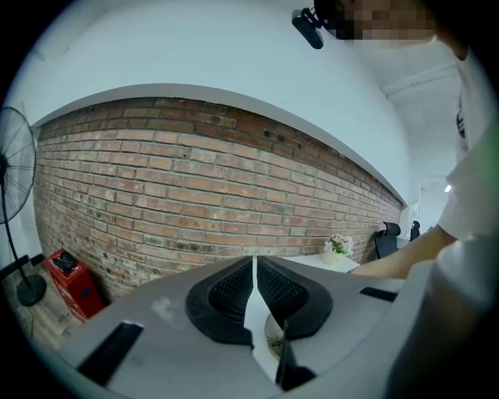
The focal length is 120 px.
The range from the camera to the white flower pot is 58.6 centimetres.
